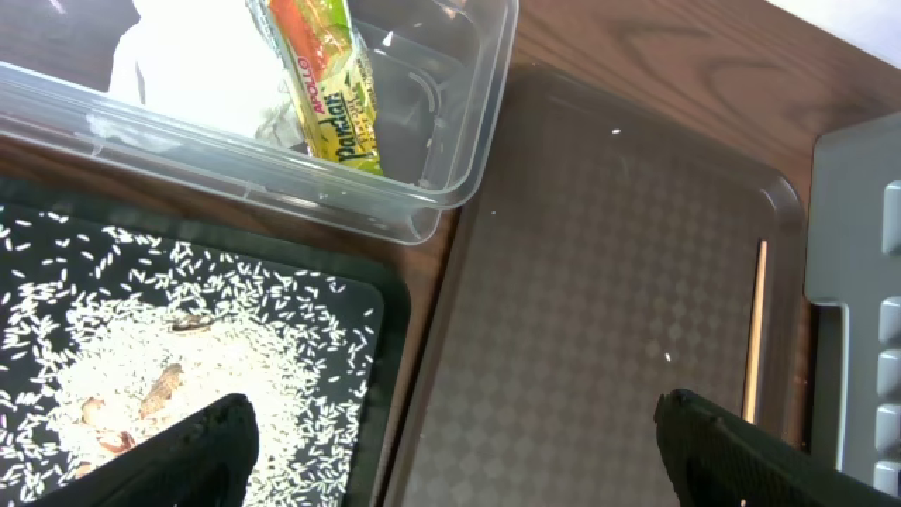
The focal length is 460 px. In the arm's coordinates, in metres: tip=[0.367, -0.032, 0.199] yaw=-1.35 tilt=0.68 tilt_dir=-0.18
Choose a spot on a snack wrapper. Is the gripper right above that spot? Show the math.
Snack wrapper: pixel (324, 78)
Spot straight below the gripper: (354, 355)
Error right in the picture ≈ -0.028 m
Error up in the picture ≈ 0.163 m
Picture right, in the arm's axes = (cos(yaw), sin(yaw)) = (cos(-1.35), sin(-1.35)) = (0.219, -0.976)
Picture up, in the arm's axes = (-sin(yaw), cos(yaw)) = (0.976, 0.219)
Move = error right × picture right + error up × picture up = -0.028 × (0.219, -0.976) + 0.163 × (0.976, 0.219) = (0.153, 0.063) m
New position = tip + move = (0.367, -0.032) + (0.153, 0.063) = (0.520, 0.031) m
Distance to move = √(0.153² + 0.063²) = 0.165 m
Lined up (within 0.02 m)? 0.165 ≥ 0.02, so no
